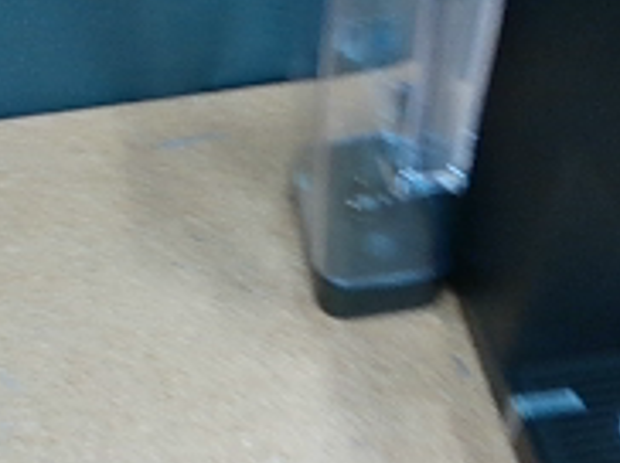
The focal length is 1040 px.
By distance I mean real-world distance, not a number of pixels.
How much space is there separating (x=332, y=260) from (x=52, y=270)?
17.0cm

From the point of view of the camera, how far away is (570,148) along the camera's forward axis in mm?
412

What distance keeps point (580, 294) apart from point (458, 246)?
9.1 centimetres

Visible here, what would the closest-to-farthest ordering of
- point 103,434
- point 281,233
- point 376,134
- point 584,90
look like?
point 584,90
point 376,134
point 103,434
point 281,233

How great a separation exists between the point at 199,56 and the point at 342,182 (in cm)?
23.9

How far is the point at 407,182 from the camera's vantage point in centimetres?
45.0

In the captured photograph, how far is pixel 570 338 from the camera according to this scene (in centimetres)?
52.2

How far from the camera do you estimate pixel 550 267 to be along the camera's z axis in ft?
1.552

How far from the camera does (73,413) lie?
543mm

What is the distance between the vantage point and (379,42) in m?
0.443

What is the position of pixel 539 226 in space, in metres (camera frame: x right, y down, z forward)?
(0.100, -0.002, 0.458)

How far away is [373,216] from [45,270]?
203 mm

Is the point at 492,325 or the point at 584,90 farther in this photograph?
the point at 492,325

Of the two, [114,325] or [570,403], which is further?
[114,325]

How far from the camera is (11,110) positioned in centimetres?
70.5

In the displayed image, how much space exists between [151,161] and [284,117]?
0.096 metres

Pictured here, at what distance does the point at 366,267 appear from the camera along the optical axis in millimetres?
561

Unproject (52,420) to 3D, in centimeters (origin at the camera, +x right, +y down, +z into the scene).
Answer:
(-13.3, 9.8, 54.1)

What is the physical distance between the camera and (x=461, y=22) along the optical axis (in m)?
0.387

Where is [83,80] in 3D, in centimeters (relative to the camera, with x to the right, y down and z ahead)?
(-15.3, -10.3, 70.1)

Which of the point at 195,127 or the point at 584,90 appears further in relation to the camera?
the point at 195,127

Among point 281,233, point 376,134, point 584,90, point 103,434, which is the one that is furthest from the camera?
point 281,233

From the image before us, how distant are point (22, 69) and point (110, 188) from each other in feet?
0.355
